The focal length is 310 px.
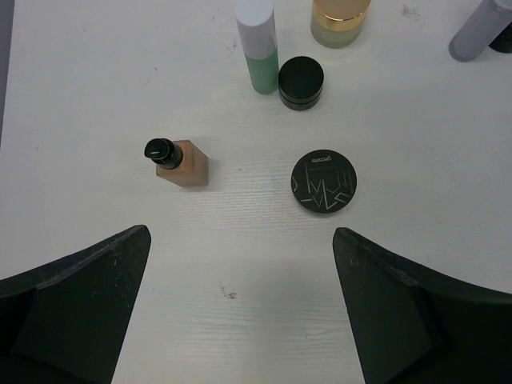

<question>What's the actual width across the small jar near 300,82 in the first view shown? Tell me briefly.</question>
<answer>It measures about 0.043 m.</answer>
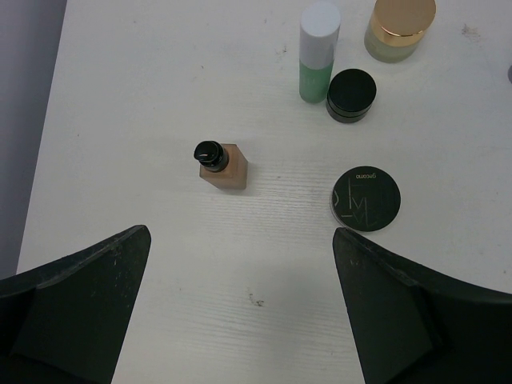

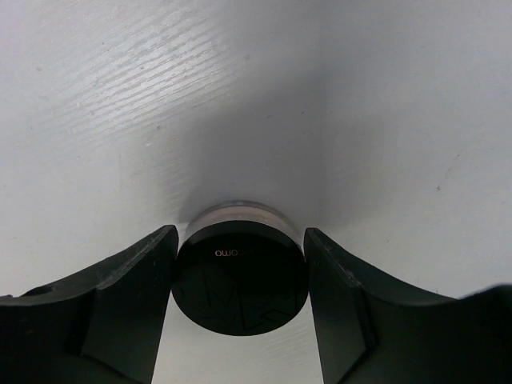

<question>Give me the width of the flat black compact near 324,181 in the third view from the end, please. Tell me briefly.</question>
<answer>roughly 0.061 m</answer>
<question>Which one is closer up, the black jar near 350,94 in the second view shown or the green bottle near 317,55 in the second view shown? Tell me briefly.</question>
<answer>The green bottle, by the look of it.</answer>
